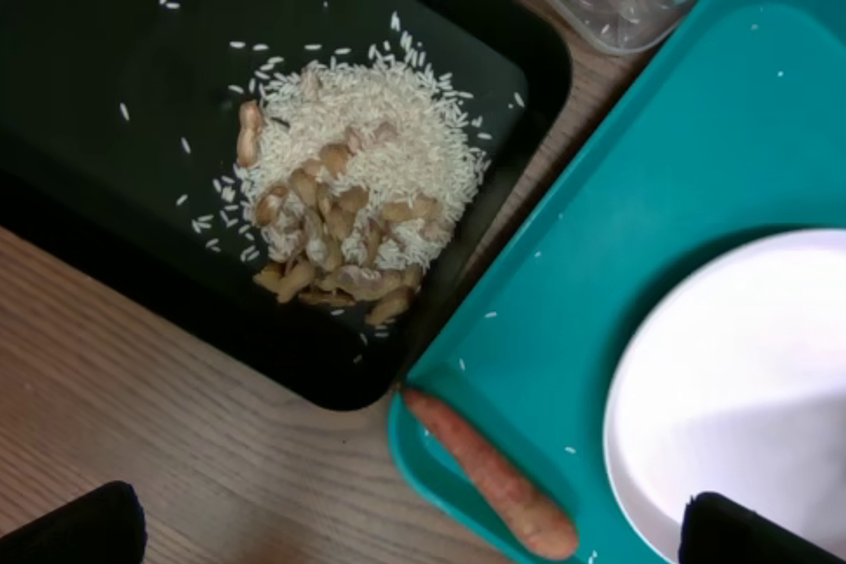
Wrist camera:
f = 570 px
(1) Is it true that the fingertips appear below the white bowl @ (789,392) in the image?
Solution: yes
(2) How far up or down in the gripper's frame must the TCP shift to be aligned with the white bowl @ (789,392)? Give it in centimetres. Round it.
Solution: down by 9
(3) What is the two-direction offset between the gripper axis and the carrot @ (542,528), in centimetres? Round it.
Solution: right by 6 / down by 15
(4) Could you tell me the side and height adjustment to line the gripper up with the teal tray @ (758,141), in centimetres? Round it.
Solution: right by 16 / up by 3
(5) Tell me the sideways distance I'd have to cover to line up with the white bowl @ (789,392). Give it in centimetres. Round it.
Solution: right by 19
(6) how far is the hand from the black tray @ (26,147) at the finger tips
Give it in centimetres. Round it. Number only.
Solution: 28
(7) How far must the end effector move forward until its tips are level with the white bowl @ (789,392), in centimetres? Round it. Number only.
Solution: 17
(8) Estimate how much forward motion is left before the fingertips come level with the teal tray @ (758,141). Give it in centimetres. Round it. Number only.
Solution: 20
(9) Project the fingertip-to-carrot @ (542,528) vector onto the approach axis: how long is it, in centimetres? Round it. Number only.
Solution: 13
